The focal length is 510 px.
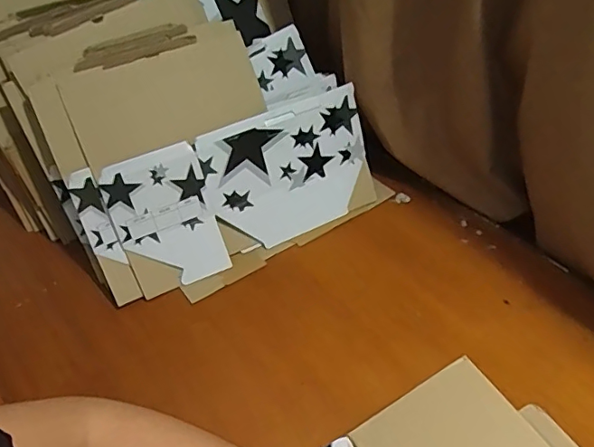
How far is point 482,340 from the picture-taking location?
724 millimetres

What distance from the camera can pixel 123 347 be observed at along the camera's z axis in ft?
2.29

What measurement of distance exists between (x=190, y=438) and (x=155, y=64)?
1.780ft

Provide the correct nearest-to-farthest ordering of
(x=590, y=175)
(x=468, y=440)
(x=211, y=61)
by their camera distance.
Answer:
(x=468, y=440) < (x=590, y=175) < (x=211, y=61)

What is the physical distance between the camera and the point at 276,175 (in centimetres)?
80.4

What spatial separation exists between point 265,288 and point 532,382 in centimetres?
37.4

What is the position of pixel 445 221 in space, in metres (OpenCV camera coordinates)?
(0.240, -0.002, 0.867)

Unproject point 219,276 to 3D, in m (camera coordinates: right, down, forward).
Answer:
(-0.119, 0.081, 0.773)

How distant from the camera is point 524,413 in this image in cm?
49.6

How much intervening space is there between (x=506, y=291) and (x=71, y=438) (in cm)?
64.1

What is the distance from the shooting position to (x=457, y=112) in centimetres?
78.7

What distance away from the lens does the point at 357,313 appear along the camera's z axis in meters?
0.73

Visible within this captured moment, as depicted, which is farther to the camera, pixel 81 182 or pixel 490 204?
pixel 490 204

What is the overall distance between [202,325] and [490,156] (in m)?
0.49

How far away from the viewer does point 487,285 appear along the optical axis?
30.78 inches

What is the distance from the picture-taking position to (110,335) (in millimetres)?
703

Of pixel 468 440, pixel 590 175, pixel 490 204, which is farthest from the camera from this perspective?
pixel 490 204

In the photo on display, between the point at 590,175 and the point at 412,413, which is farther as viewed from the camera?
the point at 590,175

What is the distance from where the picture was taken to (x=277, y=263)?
798 mm

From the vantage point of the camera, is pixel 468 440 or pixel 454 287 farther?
pixel 454 287

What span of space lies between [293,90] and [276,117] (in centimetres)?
7.8

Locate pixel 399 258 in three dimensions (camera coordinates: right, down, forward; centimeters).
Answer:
(15.5, 5.5, 80.9)

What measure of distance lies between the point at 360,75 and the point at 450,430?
0.53m
